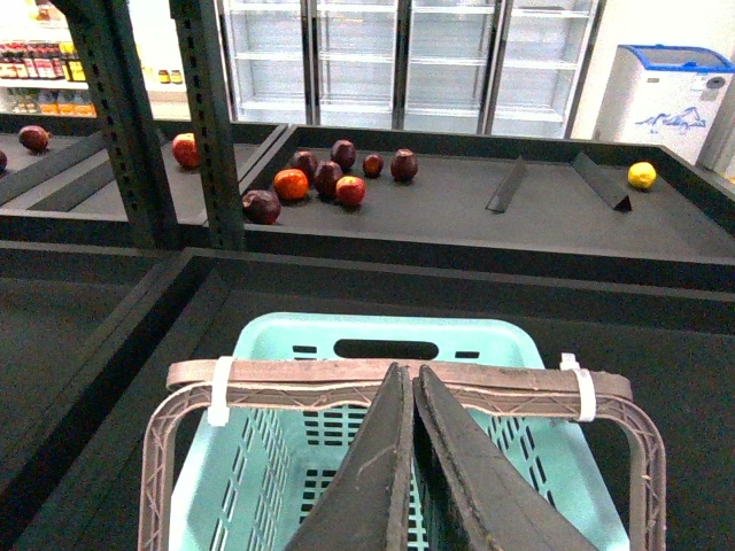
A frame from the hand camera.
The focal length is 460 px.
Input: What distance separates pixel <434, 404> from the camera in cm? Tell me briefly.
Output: Looks like 8.2 centimeters.
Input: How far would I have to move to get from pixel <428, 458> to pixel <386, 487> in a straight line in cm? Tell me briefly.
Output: They're about 1.9 centimeters apart.
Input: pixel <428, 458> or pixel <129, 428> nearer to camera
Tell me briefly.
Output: Pixel <428, 458> sits closer.
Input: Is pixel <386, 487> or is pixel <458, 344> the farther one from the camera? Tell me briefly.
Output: That would be pixel <458, 344>.
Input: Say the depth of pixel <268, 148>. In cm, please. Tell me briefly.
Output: Its depth is about 130.1 centimeters.
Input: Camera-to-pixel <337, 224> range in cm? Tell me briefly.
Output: I'd estimate 106.8 centimeters.
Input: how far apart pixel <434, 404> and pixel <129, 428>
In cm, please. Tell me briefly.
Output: It comes to 57.3 centimeters.
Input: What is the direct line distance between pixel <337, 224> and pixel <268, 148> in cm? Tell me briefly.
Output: I'd say 39.8 centimeters.
